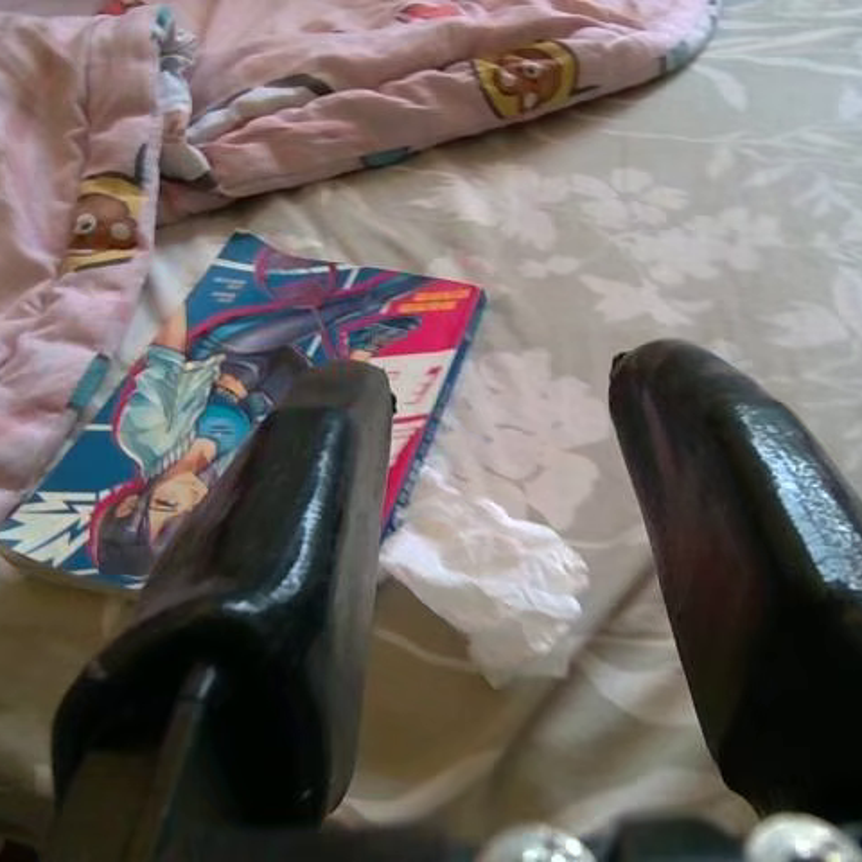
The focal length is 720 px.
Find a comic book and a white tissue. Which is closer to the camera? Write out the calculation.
Comic book: at (268, 315), depth ~ 37.8 cm
White tissue: at (500, 575), depth ~ 27.1 cm
Depths: 27.1 < 37.8
Answer: white tissue
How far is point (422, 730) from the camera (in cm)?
25.4
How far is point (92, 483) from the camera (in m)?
0.306
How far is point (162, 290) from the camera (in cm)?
40.4
